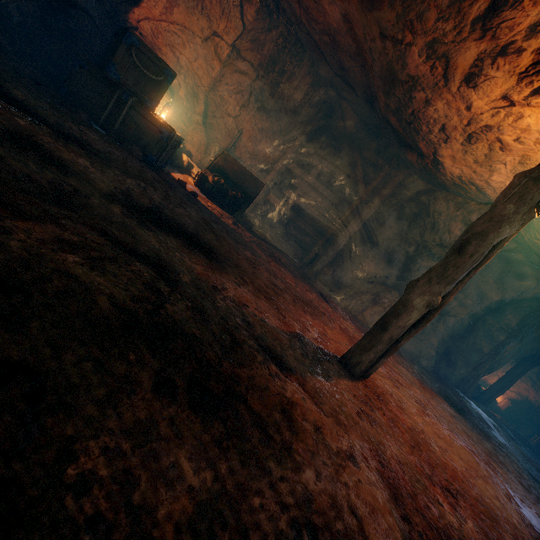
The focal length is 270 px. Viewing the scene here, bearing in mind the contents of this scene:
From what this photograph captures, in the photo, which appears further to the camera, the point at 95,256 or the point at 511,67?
the point at 511,67

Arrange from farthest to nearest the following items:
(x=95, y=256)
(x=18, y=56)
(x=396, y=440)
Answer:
(x=18, y=56) > (x=396, y=440) > (x=95, y=256)

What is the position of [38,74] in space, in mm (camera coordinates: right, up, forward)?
(-4349, 3668, 5070)

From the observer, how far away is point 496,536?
2.54 metres

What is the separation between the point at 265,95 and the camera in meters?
9.98

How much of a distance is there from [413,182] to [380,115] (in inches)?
112

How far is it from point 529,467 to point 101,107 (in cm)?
1379

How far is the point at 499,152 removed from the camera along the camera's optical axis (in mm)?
5512

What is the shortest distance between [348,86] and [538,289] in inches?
370

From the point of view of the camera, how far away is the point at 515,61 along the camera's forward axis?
3.89 meters

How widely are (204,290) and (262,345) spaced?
74 centimetres

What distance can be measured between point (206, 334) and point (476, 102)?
600cm

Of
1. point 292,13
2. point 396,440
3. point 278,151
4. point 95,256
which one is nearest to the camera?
point 95,256

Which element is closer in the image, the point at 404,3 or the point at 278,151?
the point at 404,3

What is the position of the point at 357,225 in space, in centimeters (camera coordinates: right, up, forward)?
(284, 144, 877)

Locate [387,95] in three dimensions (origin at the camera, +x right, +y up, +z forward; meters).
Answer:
(2.55, 3.78, 5.85)

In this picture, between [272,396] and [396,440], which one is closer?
[272,396]

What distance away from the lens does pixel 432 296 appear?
3.22m

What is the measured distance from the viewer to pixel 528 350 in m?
12.5

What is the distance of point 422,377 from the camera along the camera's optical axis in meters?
7.40

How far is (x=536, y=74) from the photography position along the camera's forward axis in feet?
12.9

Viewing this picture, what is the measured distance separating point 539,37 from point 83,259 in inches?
228

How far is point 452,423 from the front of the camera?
16.5 ft
